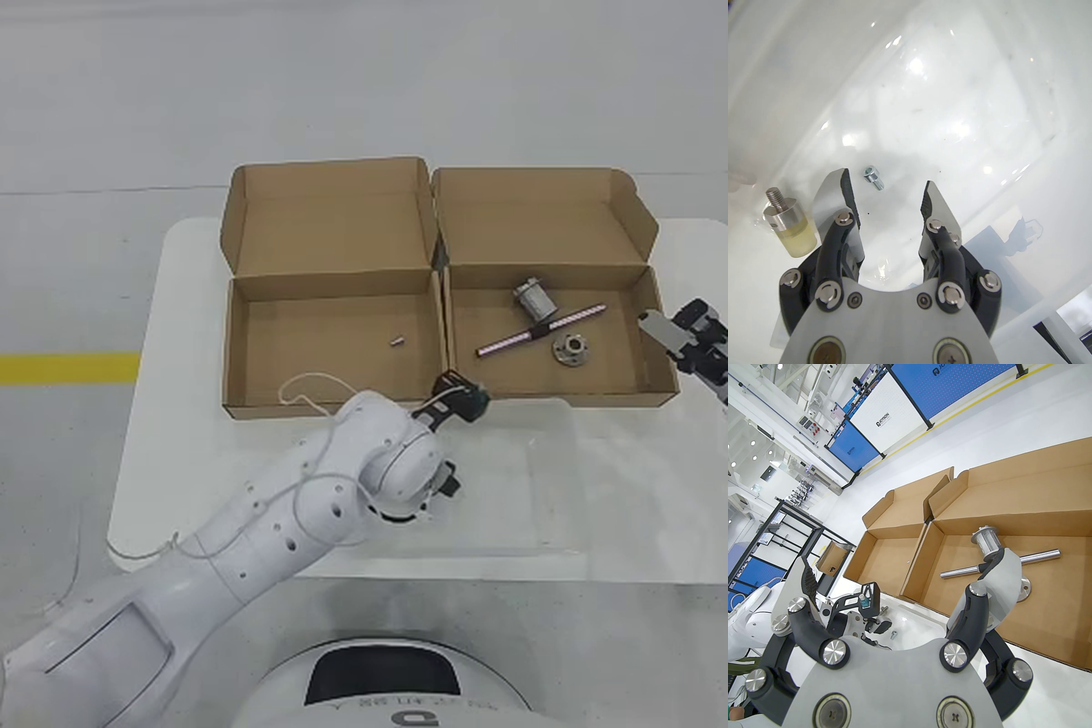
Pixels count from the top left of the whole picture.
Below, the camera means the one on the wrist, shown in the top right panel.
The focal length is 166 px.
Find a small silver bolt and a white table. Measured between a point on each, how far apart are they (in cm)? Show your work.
Small silver bolt: at (874, 178), depth ≈ 13.6 cm
White table: at (949, 104), depth ≈ 12.5 cm
Difference in the image plane ≈ 8.2 cm
Depth difference = 13.6 - 12.5 = 1.1 cm
Straight-line distance = sqrt(difference in the image plane^2 + depth difference^2) = sqrt(8.2^2 + 1.1^2) = 8.3 cm
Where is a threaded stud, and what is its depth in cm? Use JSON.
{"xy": [788, 224], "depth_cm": 12.4}
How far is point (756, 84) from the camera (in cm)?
9.8
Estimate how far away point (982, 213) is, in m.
0.183
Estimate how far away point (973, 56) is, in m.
0.112
